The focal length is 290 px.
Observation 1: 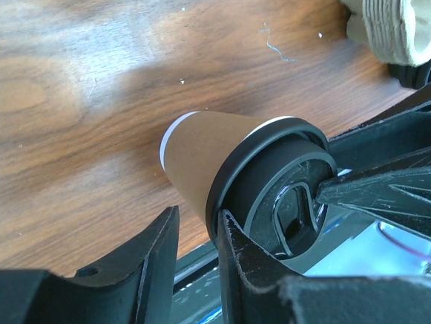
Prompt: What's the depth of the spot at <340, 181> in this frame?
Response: 6.2 inches.

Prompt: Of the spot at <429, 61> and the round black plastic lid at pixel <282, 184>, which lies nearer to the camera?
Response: The round black plastic lid at pixel <282, 184>.

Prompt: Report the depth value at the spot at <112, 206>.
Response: 8.3 inches.

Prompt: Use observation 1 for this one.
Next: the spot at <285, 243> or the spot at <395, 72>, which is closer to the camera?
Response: The spot at <285, 243>.

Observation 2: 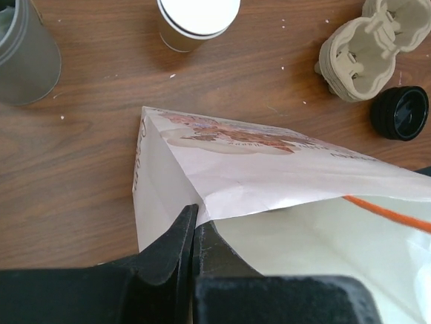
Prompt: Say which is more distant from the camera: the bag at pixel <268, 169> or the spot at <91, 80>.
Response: The spot at <91, 80>.

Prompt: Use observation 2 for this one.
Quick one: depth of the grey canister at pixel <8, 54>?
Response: 8.5 inches.

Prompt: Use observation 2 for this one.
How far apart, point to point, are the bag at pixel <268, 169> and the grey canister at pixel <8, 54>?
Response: 8.4 inches.

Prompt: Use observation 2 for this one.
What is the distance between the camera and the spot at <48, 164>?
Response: 13.9 inches.

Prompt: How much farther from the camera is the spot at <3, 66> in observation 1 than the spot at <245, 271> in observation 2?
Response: 3.0 inches.

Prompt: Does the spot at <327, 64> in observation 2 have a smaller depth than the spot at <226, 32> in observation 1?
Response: No.

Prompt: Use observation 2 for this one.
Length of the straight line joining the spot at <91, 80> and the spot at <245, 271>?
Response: 14.2 inches.

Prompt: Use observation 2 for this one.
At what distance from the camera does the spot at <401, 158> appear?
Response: 21.2 inches.

